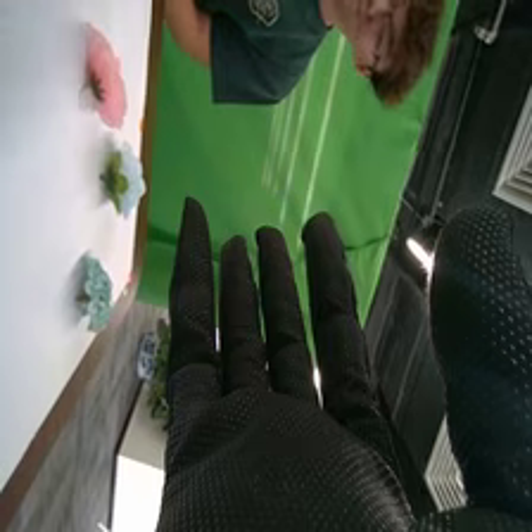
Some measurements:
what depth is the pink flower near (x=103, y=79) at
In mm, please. about 238 mm
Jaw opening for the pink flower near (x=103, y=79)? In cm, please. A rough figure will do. about 3 cm
